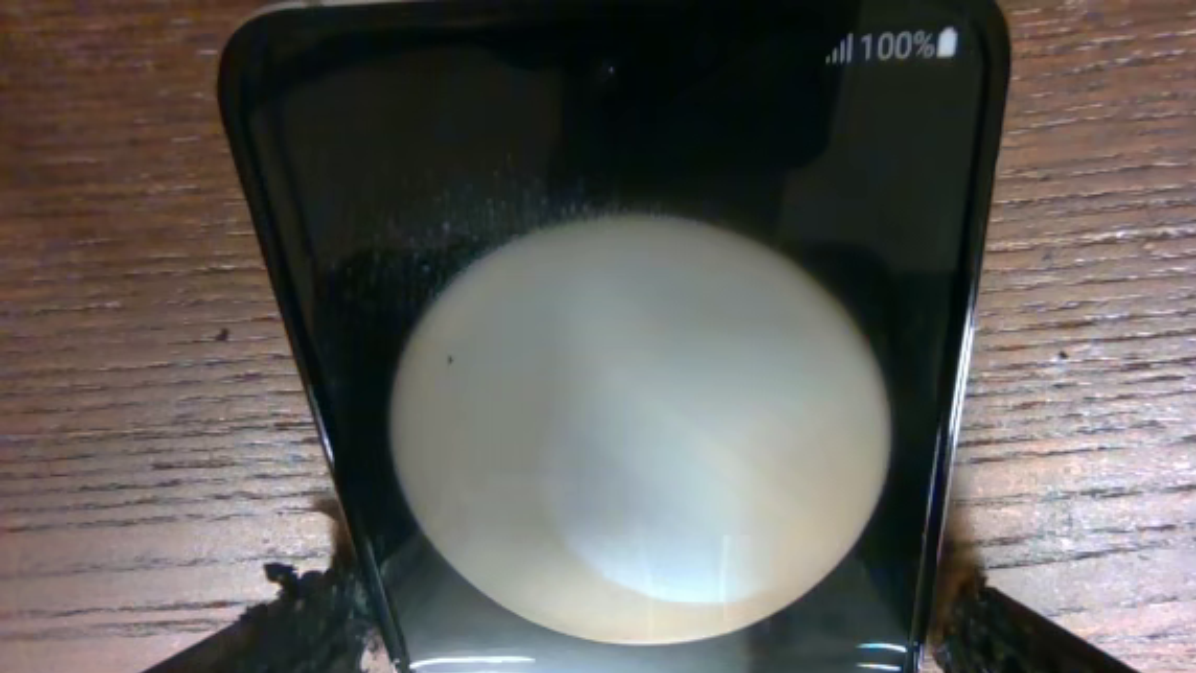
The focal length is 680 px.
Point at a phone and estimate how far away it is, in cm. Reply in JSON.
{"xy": [452, 126], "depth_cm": 6.5}
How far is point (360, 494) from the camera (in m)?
0.082
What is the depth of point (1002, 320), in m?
0.075
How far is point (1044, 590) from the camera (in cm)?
9.2
